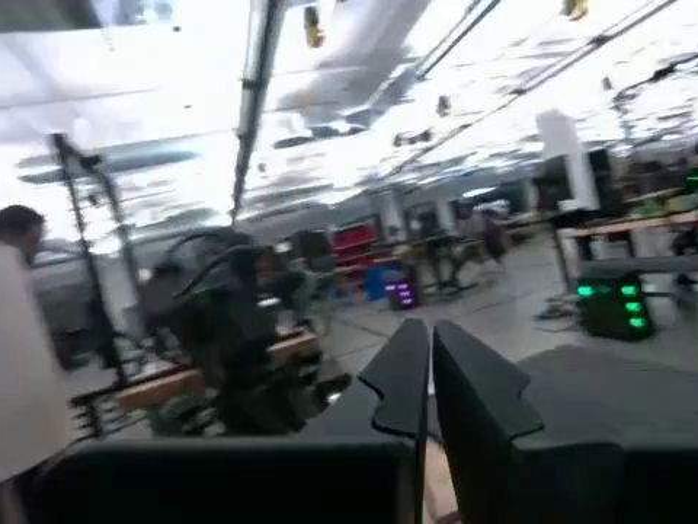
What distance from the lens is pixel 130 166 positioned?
16.458 feet

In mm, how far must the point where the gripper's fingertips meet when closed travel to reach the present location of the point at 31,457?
592

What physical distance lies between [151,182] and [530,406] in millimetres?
5488

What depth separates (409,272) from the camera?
5547mm

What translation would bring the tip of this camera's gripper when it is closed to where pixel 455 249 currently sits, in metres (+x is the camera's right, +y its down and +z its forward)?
(1.242, -0.164, 5.361)

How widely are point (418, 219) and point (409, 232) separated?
183 millimetres

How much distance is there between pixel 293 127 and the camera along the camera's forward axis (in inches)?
210.39

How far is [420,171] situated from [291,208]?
1553mm

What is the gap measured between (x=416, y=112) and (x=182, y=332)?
513.7 centimetres

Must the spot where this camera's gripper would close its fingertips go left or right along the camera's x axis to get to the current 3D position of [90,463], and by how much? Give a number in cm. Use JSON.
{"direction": "left", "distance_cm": 3.8}

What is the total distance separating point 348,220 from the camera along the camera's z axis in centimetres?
553.3

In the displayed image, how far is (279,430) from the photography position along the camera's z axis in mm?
503

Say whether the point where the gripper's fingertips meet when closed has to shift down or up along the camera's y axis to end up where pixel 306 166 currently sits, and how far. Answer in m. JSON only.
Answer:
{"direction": "up", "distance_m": 1.107}

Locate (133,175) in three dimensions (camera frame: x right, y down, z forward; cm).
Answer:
(-220.9, -89.3, 506.1)

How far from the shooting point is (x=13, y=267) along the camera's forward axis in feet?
1.875

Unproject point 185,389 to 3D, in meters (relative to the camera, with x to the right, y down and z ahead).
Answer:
(-0.619, 0.486, 1.866)

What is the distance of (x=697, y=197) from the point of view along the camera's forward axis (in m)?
2.984

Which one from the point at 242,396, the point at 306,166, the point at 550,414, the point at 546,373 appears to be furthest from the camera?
the point at 306,166

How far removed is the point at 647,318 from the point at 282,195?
153.28 inches

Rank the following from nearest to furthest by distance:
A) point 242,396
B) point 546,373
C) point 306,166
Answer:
point 546,373 < point 242,396 < point 306,166

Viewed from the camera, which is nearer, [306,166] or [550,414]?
[550,414]

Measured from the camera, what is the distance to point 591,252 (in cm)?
372.2

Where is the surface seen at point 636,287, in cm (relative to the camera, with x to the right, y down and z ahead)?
(197.4, 17.5, 308.1)

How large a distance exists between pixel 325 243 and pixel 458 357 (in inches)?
217.12

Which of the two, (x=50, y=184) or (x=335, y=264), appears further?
(x=335, y=264)

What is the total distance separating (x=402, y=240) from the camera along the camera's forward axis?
551.7 centimetres
